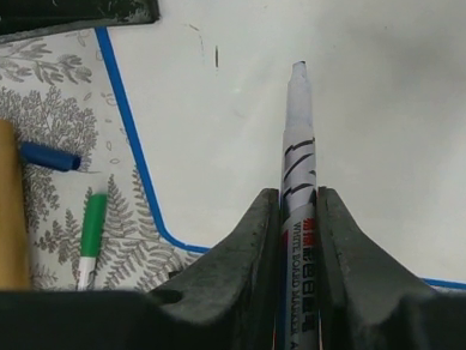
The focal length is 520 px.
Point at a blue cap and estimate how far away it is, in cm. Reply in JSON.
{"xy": [40, 155], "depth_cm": 35.8}
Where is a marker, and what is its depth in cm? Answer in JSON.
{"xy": [92, 222], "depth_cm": 34.5}
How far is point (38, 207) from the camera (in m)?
0.360
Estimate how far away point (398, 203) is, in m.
0.266
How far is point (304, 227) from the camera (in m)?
0.129
